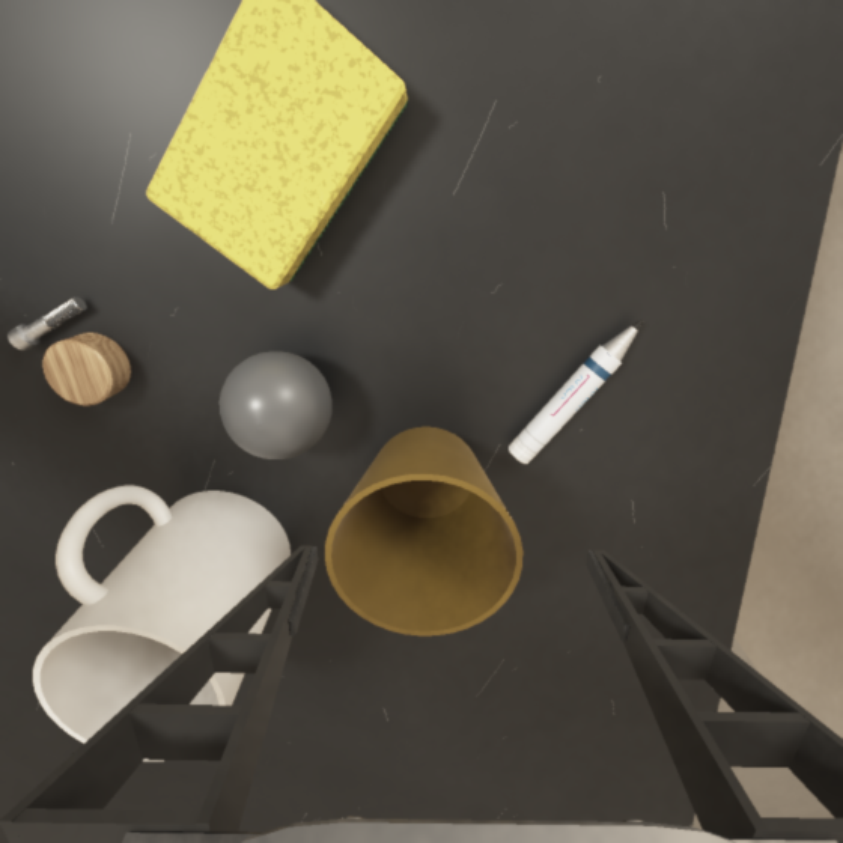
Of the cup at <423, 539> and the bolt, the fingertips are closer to the cup.
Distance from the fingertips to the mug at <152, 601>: 17 centimeters.
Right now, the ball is 13 centimeters from the gripper tips.
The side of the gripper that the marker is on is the right.
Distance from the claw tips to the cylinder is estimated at 24 centimeters.
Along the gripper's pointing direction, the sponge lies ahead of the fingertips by 13 centimeters.
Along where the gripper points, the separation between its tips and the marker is 14 centimeters.
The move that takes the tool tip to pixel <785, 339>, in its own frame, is 19 centimeters to the right, 2 centimeters up and 16 centimeters forward.
